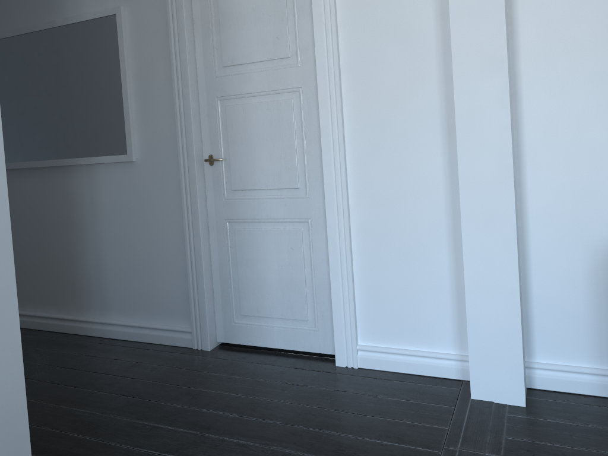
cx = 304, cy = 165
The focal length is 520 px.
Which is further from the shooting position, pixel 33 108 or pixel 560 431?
pixel 33 108

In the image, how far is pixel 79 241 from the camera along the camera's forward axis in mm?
3506

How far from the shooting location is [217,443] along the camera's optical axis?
2.11 m

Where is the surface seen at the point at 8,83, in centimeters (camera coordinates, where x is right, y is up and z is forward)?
(-207, 58, 366)

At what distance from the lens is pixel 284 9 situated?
285 cm

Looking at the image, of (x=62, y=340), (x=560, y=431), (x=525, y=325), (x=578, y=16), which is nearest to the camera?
(x=560, y=431)

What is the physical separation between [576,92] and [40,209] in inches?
133

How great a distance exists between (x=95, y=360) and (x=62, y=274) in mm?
787

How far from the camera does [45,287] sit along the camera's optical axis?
3.67m

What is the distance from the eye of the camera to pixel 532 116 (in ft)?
7.64

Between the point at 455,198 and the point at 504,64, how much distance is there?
0.66 metres

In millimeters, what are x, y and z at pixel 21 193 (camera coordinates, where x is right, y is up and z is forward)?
(-2006, -200, 3706)

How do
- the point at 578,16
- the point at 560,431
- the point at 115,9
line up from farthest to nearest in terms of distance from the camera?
the point at 115,9 → the point at 578,16 → the point at 560,431

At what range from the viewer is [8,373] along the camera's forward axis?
5.48ft

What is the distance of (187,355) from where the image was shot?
10.00ft

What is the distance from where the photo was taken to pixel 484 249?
225 centimetres

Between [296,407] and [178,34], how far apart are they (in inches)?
82.5

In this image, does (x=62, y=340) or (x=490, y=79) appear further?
(x=62, y=340)

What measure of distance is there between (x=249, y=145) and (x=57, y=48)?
1.54 meters

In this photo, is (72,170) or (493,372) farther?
(72,170)

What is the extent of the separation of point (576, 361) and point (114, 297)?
2672mm

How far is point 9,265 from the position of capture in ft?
5.55

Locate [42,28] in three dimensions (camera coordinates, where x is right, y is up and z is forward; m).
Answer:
(-1.74, 0.92, 3.48)
